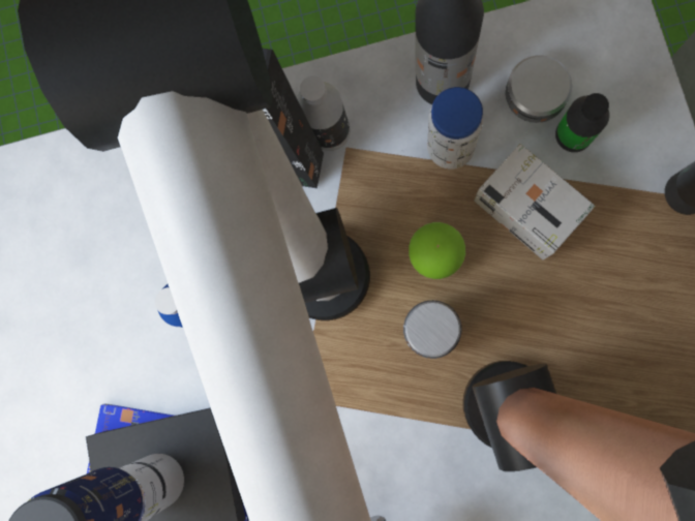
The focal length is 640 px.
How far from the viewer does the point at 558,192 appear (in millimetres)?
777

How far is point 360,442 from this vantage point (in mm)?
834

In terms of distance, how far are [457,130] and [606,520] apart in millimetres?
495

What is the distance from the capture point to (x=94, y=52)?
1.028 feet

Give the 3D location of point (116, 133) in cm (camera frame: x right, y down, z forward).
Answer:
(-12.1, -6.7, 34.5)

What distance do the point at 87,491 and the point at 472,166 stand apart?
593 millimetres

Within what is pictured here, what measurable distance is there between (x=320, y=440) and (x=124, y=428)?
538 mm

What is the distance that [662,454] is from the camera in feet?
0.910

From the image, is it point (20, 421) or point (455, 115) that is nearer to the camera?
point (455, 115)

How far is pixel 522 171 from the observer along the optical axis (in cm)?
78.5

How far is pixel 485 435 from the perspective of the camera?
0.783 m

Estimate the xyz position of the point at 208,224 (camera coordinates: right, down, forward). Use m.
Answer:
(-0.072, -0.019, 0.337)

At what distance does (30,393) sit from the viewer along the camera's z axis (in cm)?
89.0

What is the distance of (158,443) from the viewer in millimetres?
815

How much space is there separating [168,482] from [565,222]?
56.5 centimetres

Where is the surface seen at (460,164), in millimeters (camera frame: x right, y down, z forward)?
(152, -128, 848)

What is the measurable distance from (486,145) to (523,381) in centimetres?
35.8

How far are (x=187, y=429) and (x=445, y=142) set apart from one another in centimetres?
47.8

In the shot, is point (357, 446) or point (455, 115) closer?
point (455, 115)

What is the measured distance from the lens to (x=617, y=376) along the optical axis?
0.808 metres
